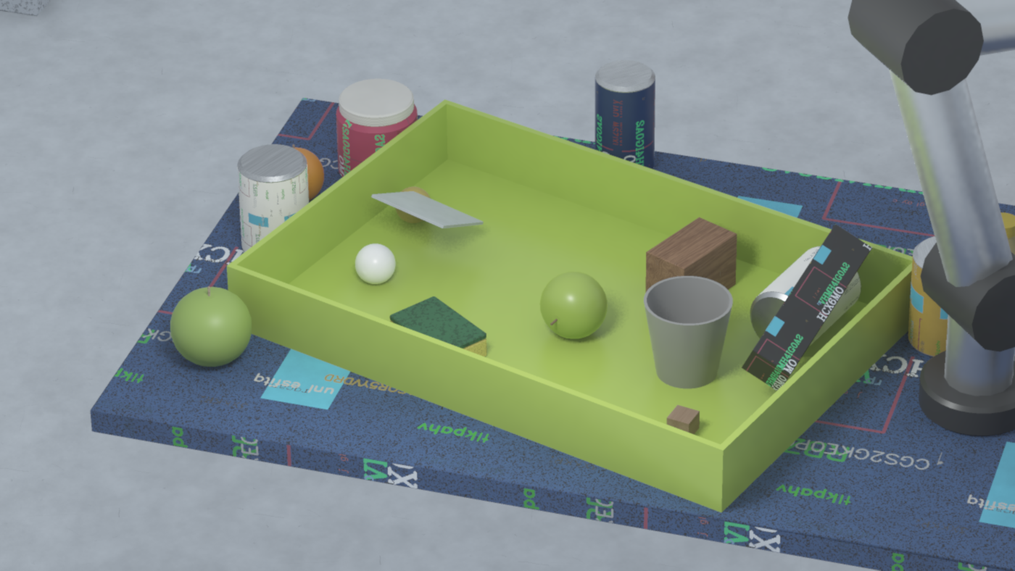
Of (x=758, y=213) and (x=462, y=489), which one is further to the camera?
(x=758, y=213)

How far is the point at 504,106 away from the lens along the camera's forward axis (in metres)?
6.182

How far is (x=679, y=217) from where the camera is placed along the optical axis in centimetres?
426.2

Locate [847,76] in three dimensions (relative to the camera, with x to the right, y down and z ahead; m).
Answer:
(0.535, -0.330, 6.248)

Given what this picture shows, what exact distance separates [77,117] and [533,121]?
71.0 cm

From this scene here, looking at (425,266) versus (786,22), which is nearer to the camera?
(425,266)

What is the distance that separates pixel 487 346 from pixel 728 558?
3.883ft

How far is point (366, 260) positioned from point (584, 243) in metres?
0.248

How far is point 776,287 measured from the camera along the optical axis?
406.8 centimetres

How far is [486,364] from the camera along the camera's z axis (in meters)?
3.961

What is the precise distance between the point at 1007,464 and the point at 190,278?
2.964 ft

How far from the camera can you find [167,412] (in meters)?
4.022

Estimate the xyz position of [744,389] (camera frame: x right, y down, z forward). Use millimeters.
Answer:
(242, 106, 4041)

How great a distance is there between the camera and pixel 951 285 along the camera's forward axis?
391.5 centimetres

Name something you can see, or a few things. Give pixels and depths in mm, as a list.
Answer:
- jar (371, 119): 4319 mm
- cup (687, 329): 3987 mm

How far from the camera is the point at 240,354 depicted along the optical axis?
408.0 cm

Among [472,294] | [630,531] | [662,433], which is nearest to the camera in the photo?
[662,433]

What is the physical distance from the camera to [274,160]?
4.216 meters
